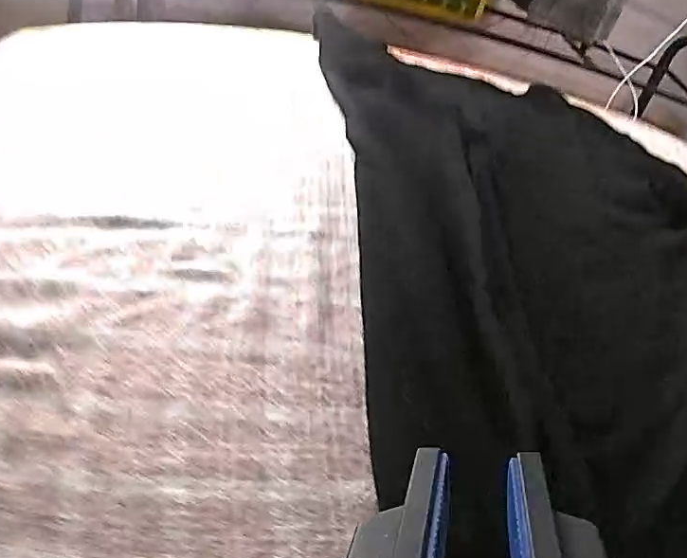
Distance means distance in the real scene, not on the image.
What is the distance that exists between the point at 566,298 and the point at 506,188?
0.409ft

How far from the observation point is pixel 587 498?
10.46 inches

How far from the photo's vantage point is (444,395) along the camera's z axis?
304mm

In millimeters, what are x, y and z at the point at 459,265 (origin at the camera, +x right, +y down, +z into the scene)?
(75, -9, 379)

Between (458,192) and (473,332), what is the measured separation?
0.132 meters

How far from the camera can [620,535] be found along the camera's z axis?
25.5cm

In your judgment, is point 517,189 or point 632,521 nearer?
point 632,521

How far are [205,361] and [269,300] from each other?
5.7 cm

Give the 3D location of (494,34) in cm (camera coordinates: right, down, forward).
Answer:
(31.4, -55.6, 120.7)

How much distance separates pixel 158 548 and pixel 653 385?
311mm

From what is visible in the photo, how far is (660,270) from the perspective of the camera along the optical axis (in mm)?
446

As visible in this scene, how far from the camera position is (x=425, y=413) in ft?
0.968

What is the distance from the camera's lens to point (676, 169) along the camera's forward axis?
552mm

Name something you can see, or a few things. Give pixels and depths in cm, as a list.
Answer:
- black garment (570, 311): 37.8 cm
- checked bed (30, 387): 26.7 cm

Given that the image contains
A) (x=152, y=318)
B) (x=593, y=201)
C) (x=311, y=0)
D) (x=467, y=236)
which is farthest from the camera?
(x=311, y=0)

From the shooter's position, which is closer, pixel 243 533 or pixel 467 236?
pixel 243 533

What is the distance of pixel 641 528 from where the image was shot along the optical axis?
25.9 cm

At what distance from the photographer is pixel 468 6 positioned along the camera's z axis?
111.6 cm
